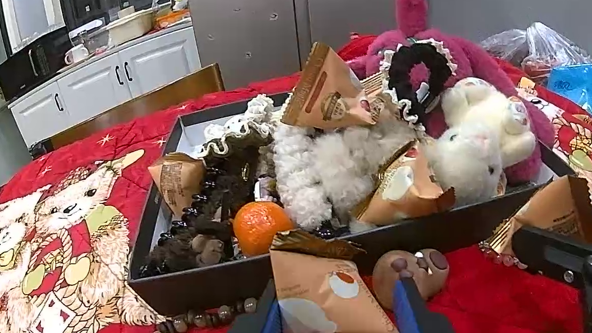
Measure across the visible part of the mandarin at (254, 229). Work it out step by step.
Actual size ≈ 3.3 cm
Edges: (237, 245), (279, 206)
Size in the image = √((279 − 237)² + (245 − 206)²) = 57 px
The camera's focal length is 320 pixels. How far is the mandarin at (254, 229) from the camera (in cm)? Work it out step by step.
Depth = focal length × actual size ÷ size in the image = 320 × 3.3 ÷ 57 = 18.5 cm
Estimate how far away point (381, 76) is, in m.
0.232
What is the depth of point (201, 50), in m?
1.005
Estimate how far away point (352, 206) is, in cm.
18.5
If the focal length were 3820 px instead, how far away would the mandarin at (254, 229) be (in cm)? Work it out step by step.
Depth = focal length × actual size ÷ size in the image = 3820 × 3.3 ÷ 57 = 221.2 cm
